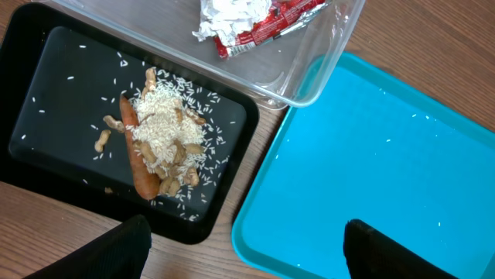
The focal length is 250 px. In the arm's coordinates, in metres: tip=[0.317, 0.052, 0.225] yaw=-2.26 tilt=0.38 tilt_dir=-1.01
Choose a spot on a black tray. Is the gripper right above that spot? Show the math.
Black tray: pixel (43, 57)
Where the gripper would land: (224, 150)
Error right in the picture ≈ -0.211 m
Error up in the picture ≈ 0.108 m
Picture right, in the arm's axes = (cos(yaw), sin(yaw)) = (cos(-2.26), sin(-2.26)) = (-0.636, -0.772)
Picture up, in the arm's axes = (-sin(yaw), cos(yaw)) = (0.772, -0.636)
Move = error right × picture right + error up × picture up = -0.211 × (-0.636, -0.772) + 0.108 × (0.772, -0.636) = (0.218, 0.094) m
Goal = tip + move = (0.317, 0.052) + (0.218, 0.094) = (0.535, 0.146) m
Distance to move = √(0.218² + 0.094²) = 0.237 m
Lined up (within 0.02 m)? 0.237 ≥ 0.02, so no
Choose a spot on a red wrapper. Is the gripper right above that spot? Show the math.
Red wrapper: pixel (286, 12)
Where the gripper would land: (224, 150)
Error right in the picture ≈ 0.067 m
Error up in the picture ≈ 0.162 m
Picture right, in the arm's axes = (cos(yaw), sin(yaw)) = (cos(-2.26), sin(-2.26)) = (-0.636, -0.772)
Picture up, in the arm's axes = (-sin(yaw), cos(yaw)) = (0.772, -0.636)
Move = error right × picture right + error up × picture up = 0.067 × (-0.636, -0.772) + 0.162 × (0.772, -0.636) = (0.082, -0.155) m
Goal = tip + move = (0.317, 0.052) + (0.082, -0.155) = (0.399, -0.103) m
Distance to move = √(0.082² + (-0.155)²) = 0.175 m
Lined up (within 0.02 m)? 0.175 ≥ 0.02, so no
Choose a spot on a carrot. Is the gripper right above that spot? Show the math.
Carrot: pixel (147, 180)
Where the gripper would land: (224, 150)
Error right in the picture ≈ -0.091 m
Error up in the picture ≈ -0.033 m
Picture right, in the arm's axes = (cos(yaw), sin(yaw)) = (cos(-2.26), sin(-2.26)) = (-0.636, -0.772)
Picture up, in the arm's axes = (-sin(yaw), cos(yaw)) = (0.772, -0.636)
Move = error right × picture right + error up × picture up = -0.091 × (-0.636, -0.772) + (-0.033) × (0.772, -0.636) = (0.032, 0.091) m
Goal = tip + move = (0.317, 0.052) + (0.032, 0.091) = (0.349, 0.143) m
Distance to move = √(0.032² + 0.091²) = 0.096 m
Lined up (within 0.02 m)? 0.096 ≥ 0.02, so no
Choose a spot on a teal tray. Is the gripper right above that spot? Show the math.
Teal tray: pixel (379, 159)
Where the gripper would land: (224, 150)
Error right in the picture ≈ 0.214 m
Error up in the picture ≈ -0.013 m
Picture right, in the arm's axes = (cos(yaw), sin(yaw)) = (cos(-2.26), sin(-2.26)) = (-0.636, -0.772)
Picture up, in the arm's axes = (-sin(yaw), cos(yaw)) = (0.772, -0.636)
Move = error right × picture right + error up × picture up = 0.214 × (-0.636, -0.772) + (-0.013) × (0.772, -0.636) = (-0.146, -0.157) m
Goal = tip + move = (0.317, 0.052) + (-0.146, -0.157) = (0.171, -0.105) m
Distance to move = √((-0.146)² + (-0.157)²) = 0.214 m
Lined up (within 0.02 m)? 0.214 ≥ 0.02, so no
